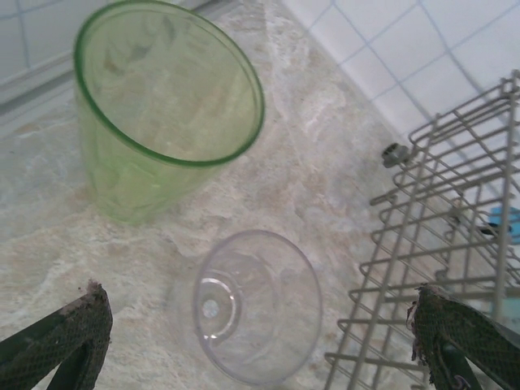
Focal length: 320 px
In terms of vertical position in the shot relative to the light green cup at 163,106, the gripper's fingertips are further down.
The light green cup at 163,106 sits 15.0 centimeters from the gripper's fingertips.
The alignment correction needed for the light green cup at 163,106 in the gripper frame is 6.2 centimeters left and 3.1 centimeters up.
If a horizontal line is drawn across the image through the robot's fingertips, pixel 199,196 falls above it.
